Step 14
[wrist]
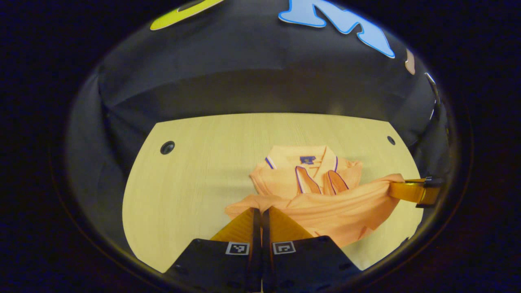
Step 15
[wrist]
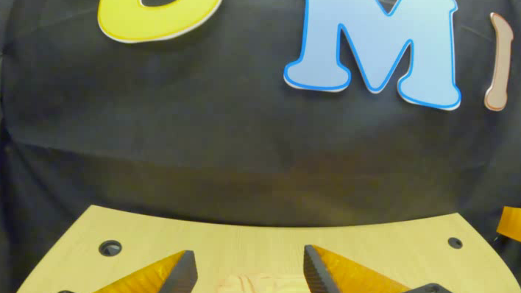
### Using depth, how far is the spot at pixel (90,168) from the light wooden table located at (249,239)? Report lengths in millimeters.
Around 341 mm.

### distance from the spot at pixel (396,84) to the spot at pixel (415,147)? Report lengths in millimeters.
Around 122 mm.

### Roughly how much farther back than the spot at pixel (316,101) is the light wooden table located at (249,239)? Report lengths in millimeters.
Around 155 mm.

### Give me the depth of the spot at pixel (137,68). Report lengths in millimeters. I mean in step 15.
Around 245 mm.

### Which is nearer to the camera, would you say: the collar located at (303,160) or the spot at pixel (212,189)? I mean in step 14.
The spot at pixel (212,189).

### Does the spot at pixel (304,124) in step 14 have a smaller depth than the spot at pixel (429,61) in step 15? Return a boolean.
False

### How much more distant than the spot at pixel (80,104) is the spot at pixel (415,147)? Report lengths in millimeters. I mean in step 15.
Around 47 mm.

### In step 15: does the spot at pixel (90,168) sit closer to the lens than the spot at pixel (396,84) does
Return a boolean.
False

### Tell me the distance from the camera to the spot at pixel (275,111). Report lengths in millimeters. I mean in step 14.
Around 433 mm.

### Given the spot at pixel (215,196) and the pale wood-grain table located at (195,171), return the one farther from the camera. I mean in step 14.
The pale wood-grain table located at (195,171).

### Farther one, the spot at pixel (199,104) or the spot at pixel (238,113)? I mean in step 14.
The spot at pixel (238,113).

